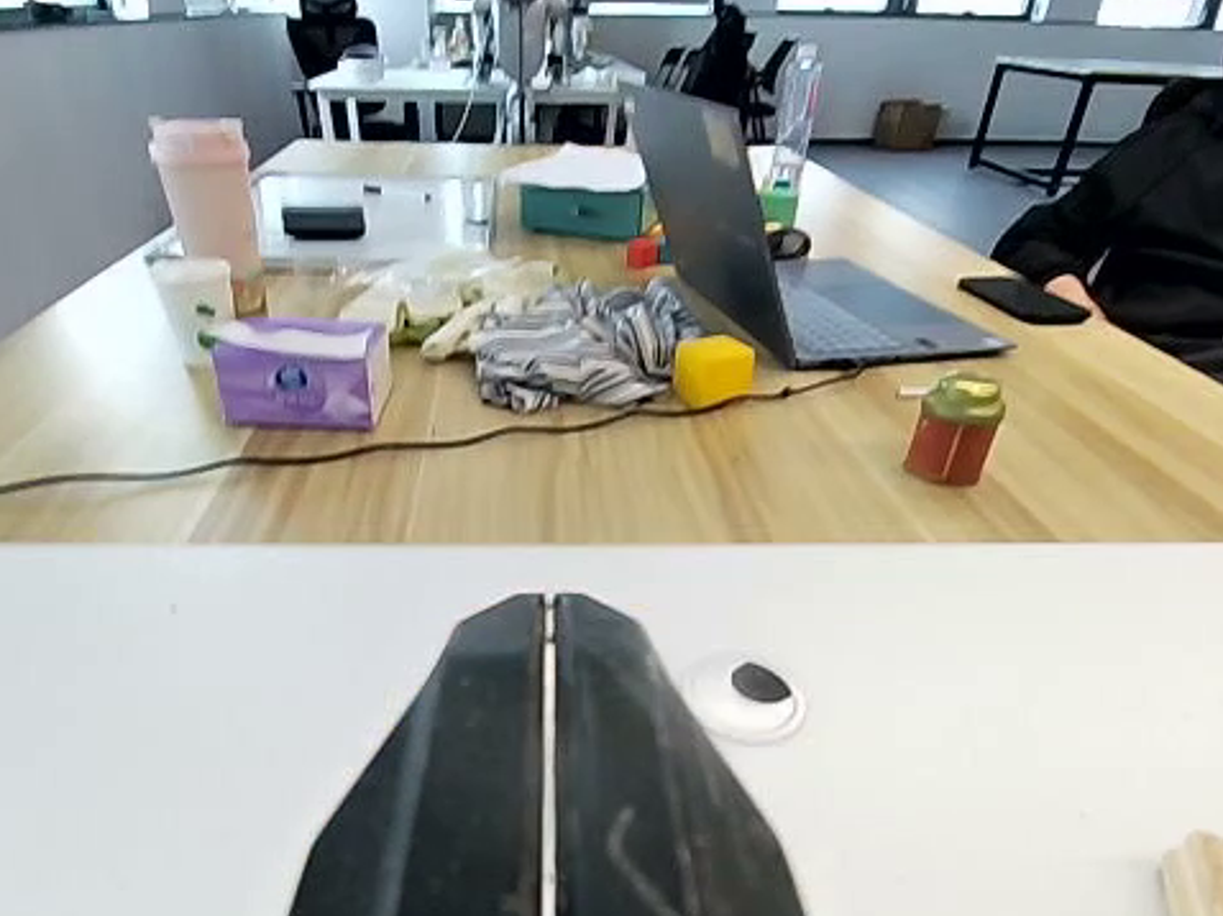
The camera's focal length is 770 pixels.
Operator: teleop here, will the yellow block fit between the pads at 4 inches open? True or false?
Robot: true
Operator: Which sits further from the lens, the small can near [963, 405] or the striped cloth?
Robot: striped cloth
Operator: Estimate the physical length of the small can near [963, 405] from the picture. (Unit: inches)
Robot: 3.0
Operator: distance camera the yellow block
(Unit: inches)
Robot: 25.0
